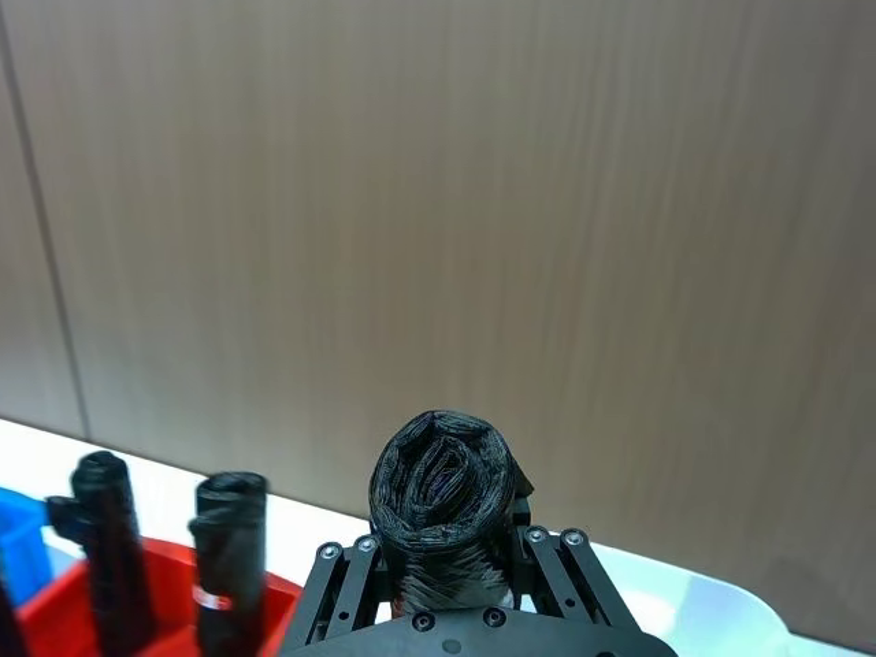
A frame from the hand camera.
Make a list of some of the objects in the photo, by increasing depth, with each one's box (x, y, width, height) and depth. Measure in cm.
translucent white plastic container: [593, 543, 197, 114], 37.3 cm
red plastic bin: [18, 539, 283, 118], 37.7 cm

